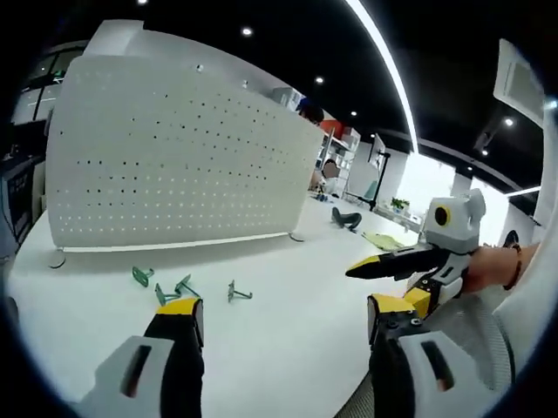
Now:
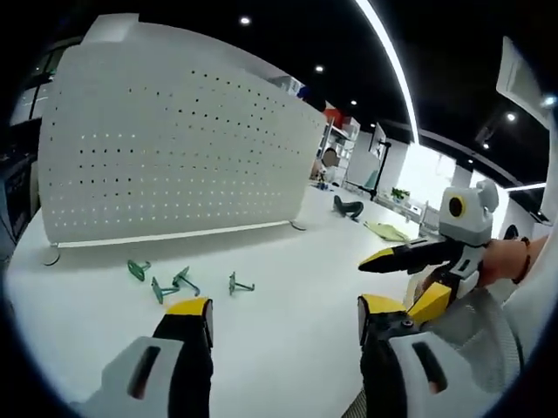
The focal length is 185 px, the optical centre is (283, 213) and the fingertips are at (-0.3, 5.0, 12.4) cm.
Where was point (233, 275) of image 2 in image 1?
[232, 283]
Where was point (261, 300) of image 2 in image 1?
[259, 308]
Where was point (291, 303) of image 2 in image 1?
[287, 311]
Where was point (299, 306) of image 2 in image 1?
[295, 314]
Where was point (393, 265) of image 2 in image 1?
[379, 271]
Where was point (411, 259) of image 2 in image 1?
[397, 267]
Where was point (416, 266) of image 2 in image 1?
[403, 272]
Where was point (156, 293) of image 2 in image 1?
[159, 298]
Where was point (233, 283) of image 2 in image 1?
[232, 291]
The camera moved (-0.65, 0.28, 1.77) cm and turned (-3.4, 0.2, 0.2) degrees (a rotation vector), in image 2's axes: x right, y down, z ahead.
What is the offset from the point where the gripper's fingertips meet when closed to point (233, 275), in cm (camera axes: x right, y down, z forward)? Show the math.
Match in image 1: (232, 283)
Lens distortion: small
Corrected for the turn = (232, 283) rotated by (3.4, -0.2, -0.2) degrees = (233, 271)
Shift in y = 271 − 275 = -4 px, too small to triangulate
Depth ≈ 28.4 cm
Right of the camera ≈ -8.1 cm
Down from the camera ≈ 10.2 cm
From the fingertips = (right, down, depth) − fingertips = (-8.1, 10.2, 28.4) − (-0.3, 5.0, 12.4) = (-7.8, 5.2, 16.0) cm
Between the fingers? no
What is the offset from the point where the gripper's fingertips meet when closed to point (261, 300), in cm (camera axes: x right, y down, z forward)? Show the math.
Match in image 1: (259, 308)
Lens distortion: small
Corrected for the turn = (259, 308) rotated by (3.4, -0.2, -0.2) degrees = (259, 295)
Shift in y = 295 − 300 = -5 px, too small to triangulate
Depth ≈ 26.8 cm
Right of the camera ≈ -3.5 cm
Down from the camera ≈ 13.9 cm
From the fingertips = (right, down, depth) − fingertips = (-3.5, 13.9, 26.8) − (-0.3, 5.0, 12.4) = (-3.2, 8.9, 14.4) cm
Between the fingers? no
